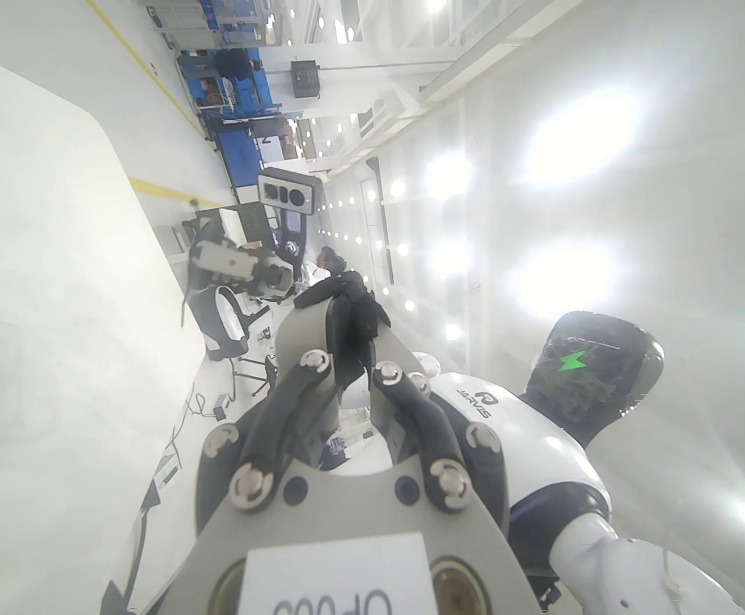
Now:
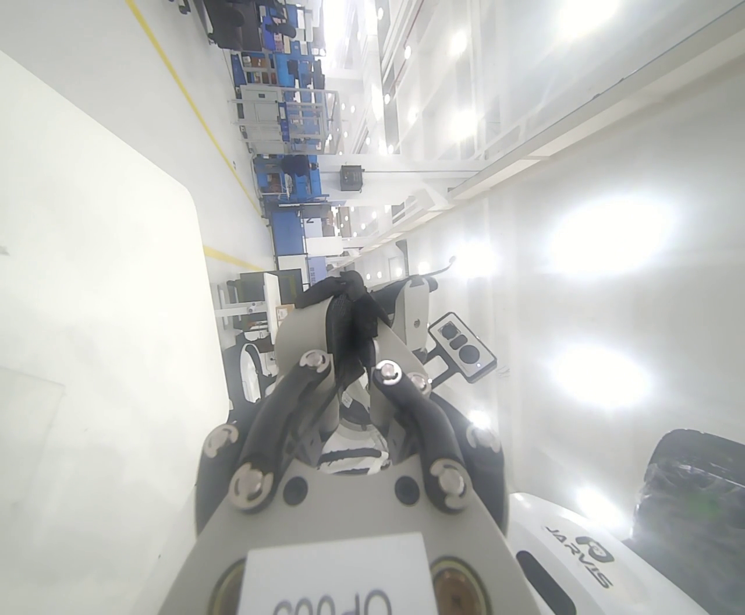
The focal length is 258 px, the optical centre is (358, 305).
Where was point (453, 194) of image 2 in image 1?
[426, 95]
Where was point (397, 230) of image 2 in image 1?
[367, 145]
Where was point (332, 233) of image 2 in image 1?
[294, 154]
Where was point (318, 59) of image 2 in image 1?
out of view
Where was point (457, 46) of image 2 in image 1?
out of view
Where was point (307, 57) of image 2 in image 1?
out of view
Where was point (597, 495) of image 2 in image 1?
hidden
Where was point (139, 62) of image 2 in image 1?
out of view
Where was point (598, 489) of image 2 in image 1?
hidden
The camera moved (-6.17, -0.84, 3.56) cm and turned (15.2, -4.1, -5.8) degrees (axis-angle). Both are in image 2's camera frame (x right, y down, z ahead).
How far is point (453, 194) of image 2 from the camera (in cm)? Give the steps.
In image 1: (426, 95)
Lens distortion: small
Without the rotation = (426, 95) rotated by (-15.2, 4.1, 5.8) degrees = (449, 195)
Parallax in x = 449 - 453 = -4 px, too small to triangulate
Depth ~ 458.1 cm
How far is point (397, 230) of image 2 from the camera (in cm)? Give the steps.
In image 1: (367, 145)
Lens distortion: small
Without the rotation = (367, 145) rotated by (-15.2, 4.1, 5.8) degrees = (395, 230)
Parallax in x = 395 - 397 = -2 px, too small to triangulate
Depth ~ 646.6 cm
